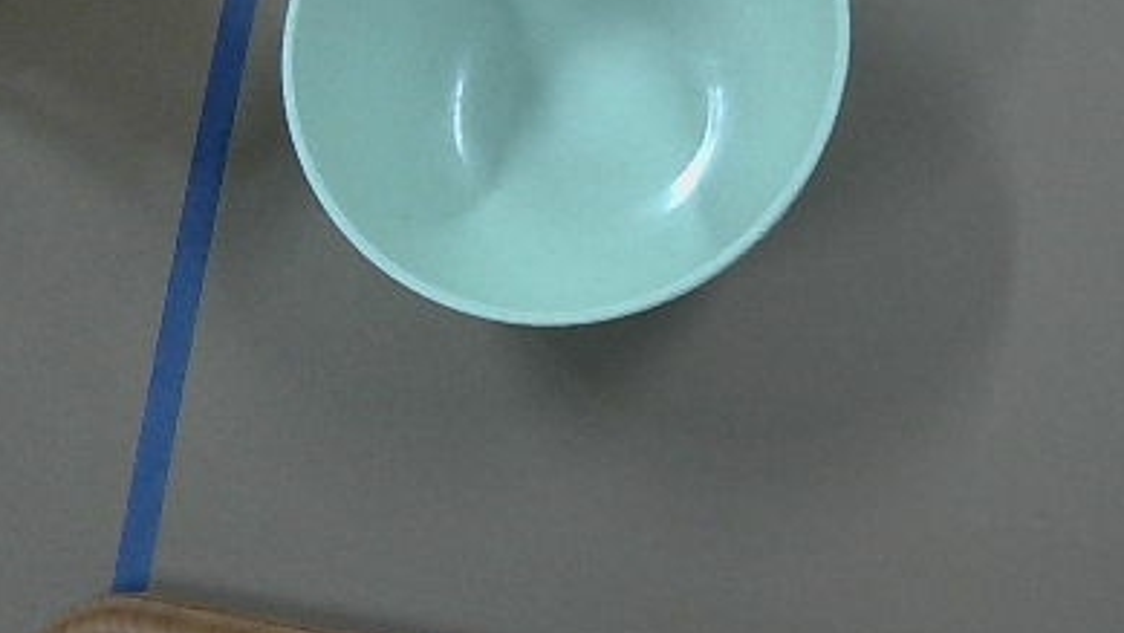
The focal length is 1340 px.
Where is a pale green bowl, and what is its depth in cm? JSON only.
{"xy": [567, 47], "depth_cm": 36.5}
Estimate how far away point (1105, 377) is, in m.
0.342
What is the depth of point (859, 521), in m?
0.342
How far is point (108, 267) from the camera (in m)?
0.379
